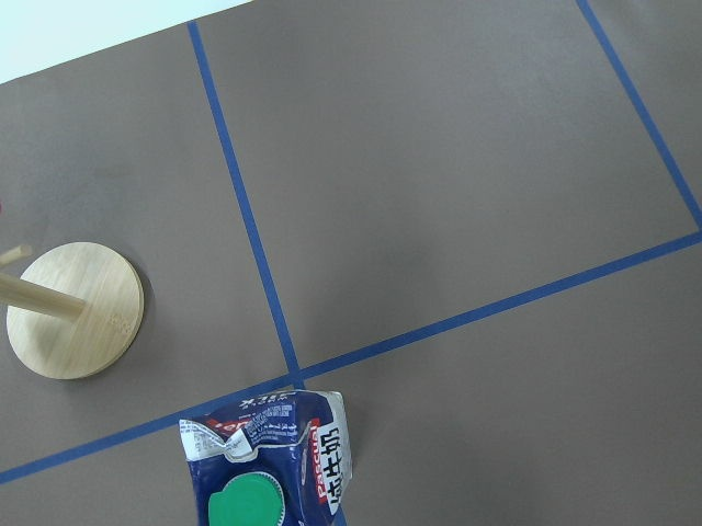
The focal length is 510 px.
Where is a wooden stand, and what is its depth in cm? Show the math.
Location: (77, 301)
Edge pixels: (10, 341), (138, 280)
Size in the image = √((138 − 10)² + (341 − 280)²) = 142 px
Real size ≈ 13.0 cm
Distance = focal length × real size / size in the image = 510 × 13.0 / 142 = 46.7 cm
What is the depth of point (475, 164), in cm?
49.7
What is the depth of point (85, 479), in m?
0.446
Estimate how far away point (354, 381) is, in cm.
45.4
